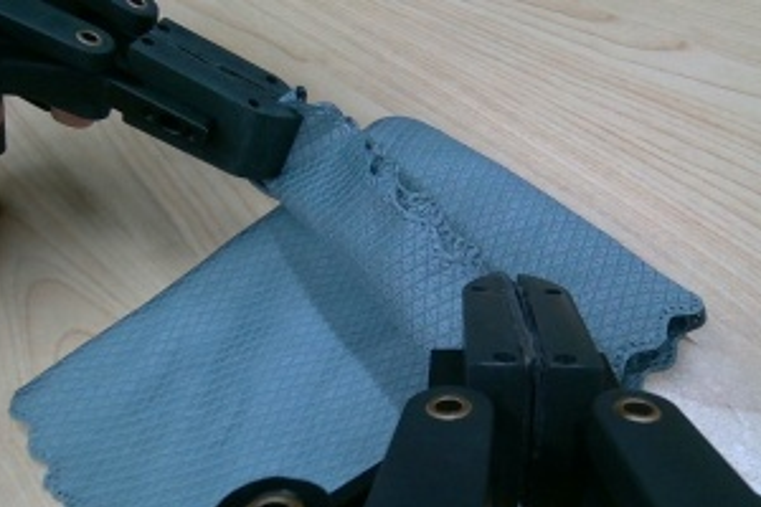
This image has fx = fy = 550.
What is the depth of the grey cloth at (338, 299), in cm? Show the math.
Actual span: about 15.2 cm
Edge pixels: (31, 439), (553, 202)
Span in the image = sqrt((553 - 31)^2 + (439 - 202)^2) = 573 px
Distance = focal length * actual span / span in the image = 550 * 15.2 / 573 = 14.6 cm
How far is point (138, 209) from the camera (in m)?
0.195
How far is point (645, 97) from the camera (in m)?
0.191
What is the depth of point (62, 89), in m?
0.122
